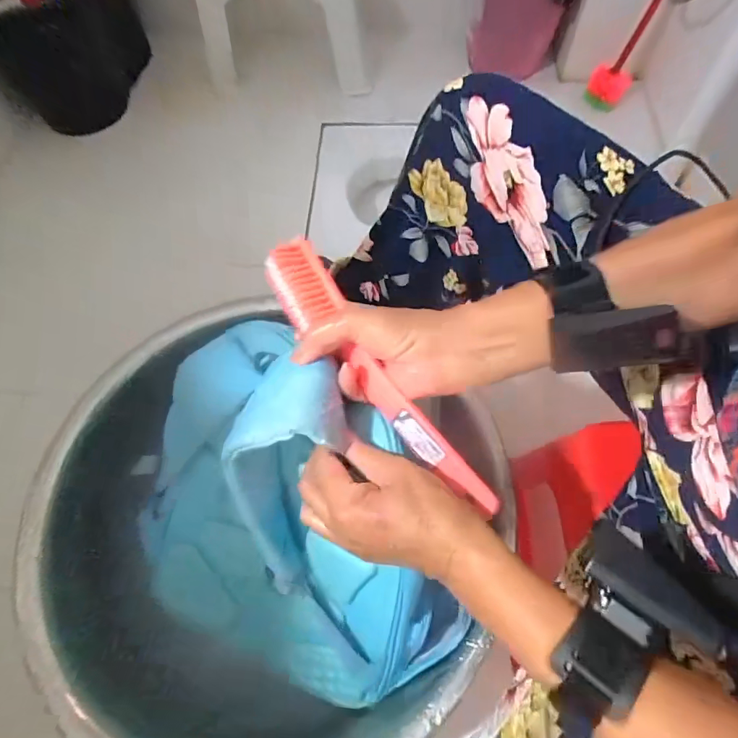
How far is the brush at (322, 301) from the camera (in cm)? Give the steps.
Opposite edges: (285, 242), (487, 517)
Actual span parallel to the image plane ≈ 24.7 cm
Apparent span = √((487 - 285)² + (517 - 242)²) = 341 px
Focal length ≈ 470 px
Distance = focal length · actual span / apparent span = 470 · 24.7 / 341 = 34.0 cm
